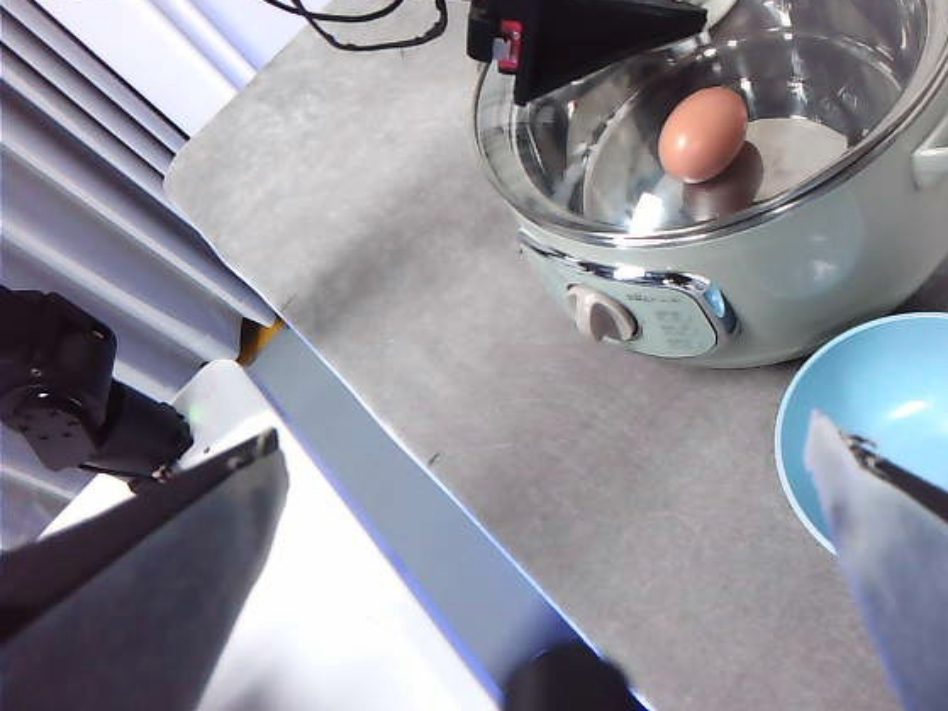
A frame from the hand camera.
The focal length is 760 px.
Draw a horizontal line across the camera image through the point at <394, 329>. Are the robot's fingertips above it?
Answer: no
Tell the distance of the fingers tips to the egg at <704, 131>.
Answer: about 31.2 cm
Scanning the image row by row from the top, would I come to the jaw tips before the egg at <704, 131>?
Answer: no
